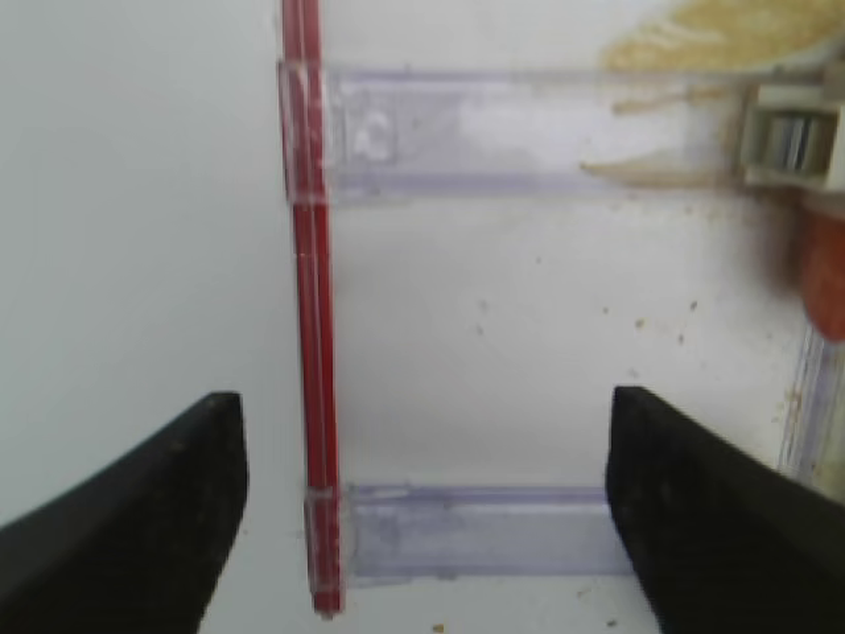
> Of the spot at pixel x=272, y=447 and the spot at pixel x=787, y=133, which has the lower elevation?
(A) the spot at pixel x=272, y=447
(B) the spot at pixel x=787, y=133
(A) the spot at pixel x=272, y=447
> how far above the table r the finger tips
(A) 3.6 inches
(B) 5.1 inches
(A) 3.6 inches
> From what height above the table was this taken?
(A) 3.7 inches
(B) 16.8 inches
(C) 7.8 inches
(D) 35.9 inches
(C) 7.8 inches
